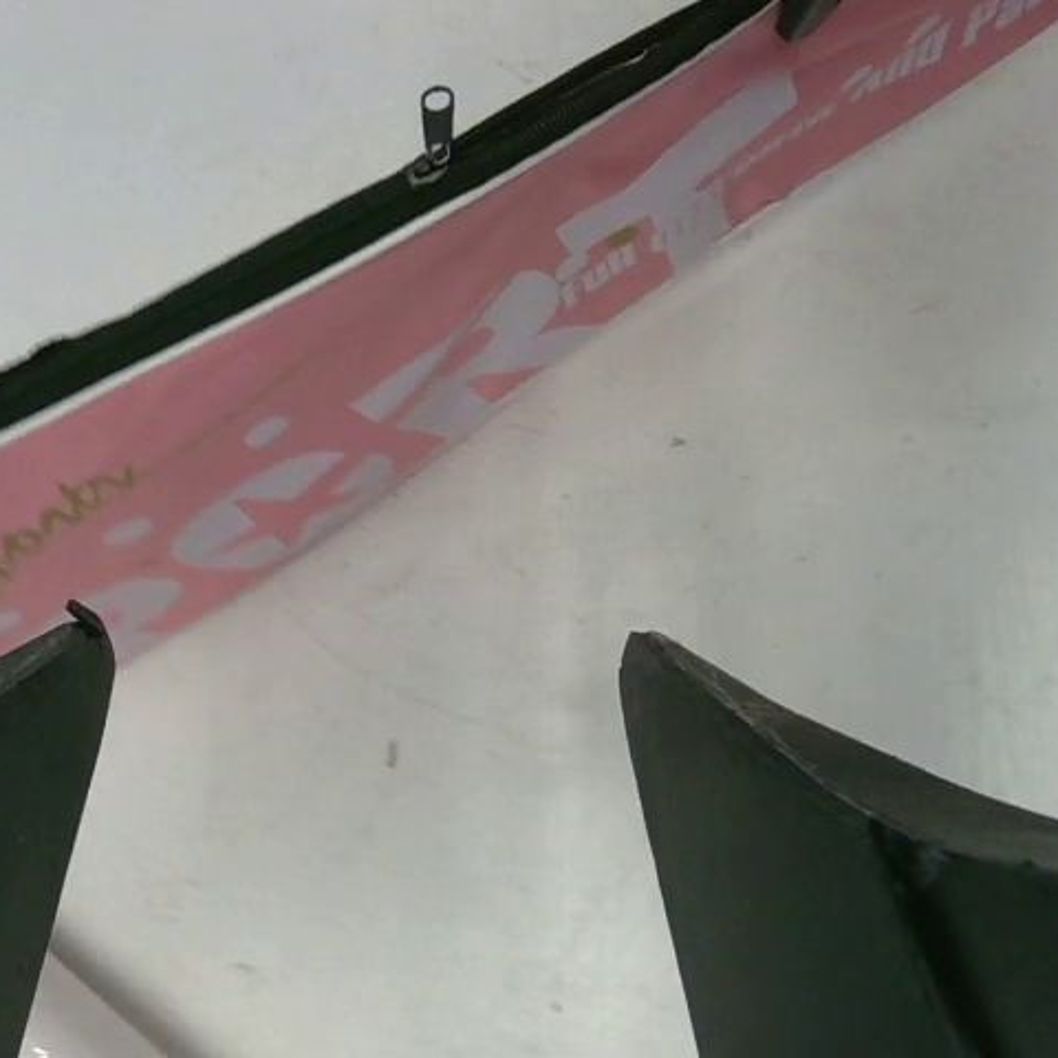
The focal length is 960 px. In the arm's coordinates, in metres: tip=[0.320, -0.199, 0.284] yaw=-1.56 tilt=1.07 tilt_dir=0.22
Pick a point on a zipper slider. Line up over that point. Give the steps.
Zipper slider: at (433, 164)
Spot straight below the gripper: (621, 673)
Offset right in the image ≈ -0.013 m
Offset up in the image ≈ 0.124 m
Image right, in the arm's axes = (cos(yaw), sin(yaw)) = (cos(-1.56), sin(-1.56)) = (0.011, -1.000)
Image up, in the arm's axes = (-sin(yaw), cos(yaw)) = (1.000, 0.011)
Move = offset right × image right + offset up × image up = -0.013 × (0.011, -1.000) + 0.124 × (1.000, 0.011) = (0.124, 0.014) m
New position = tip + move = (0.320, -0.199) + (0.124, 0.014) = (0.444, -0.185) m
Length of the move = √(0.124² + 0.014²) = 0.125 m
Lined up before moving (within 0.02 m)? 0.125 ≥ 0.02, so no
